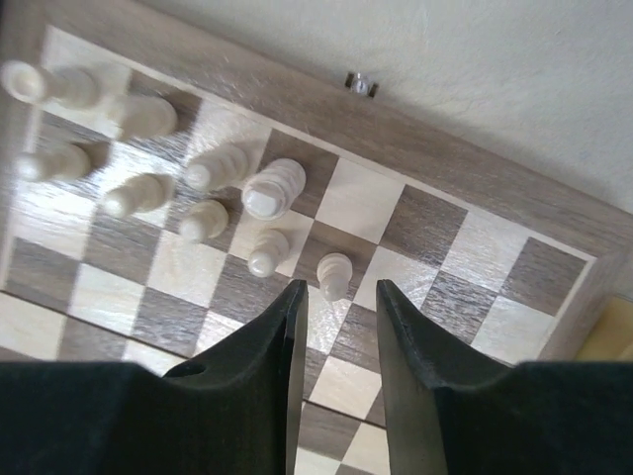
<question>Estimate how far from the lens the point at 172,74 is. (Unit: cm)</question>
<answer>about 17.9 cm</answer>
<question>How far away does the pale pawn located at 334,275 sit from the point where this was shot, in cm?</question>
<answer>about 19.2 cm</answer>
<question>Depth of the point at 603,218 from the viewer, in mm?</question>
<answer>about 182 mm</answer>
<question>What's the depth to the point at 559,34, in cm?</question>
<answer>about 18.7 cm</answer>
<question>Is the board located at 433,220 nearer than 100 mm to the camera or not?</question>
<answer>no</answer>
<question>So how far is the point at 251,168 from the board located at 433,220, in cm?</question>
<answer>about 8.2 cm</answer>
